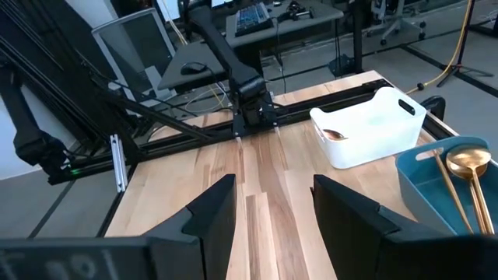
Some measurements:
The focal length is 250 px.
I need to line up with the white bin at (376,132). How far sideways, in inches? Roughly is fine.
Right: 8 inches
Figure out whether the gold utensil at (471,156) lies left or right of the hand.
Right
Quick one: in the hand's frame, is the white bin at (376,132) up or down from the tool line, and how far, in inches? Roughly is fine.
Down: 4 inches
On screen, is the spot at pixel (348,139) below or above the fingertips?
Above
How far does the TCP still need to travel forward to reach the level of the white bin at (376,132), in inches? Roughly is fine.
14 inches
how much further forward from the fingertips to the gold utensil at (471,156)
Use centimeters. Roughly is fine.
25 centimeters
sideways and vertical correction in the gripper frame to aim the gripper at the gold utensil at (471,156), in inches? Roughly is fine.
Right: 12 inches, then down: 4 inches
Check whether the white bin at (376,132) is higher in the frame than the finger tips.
Yes
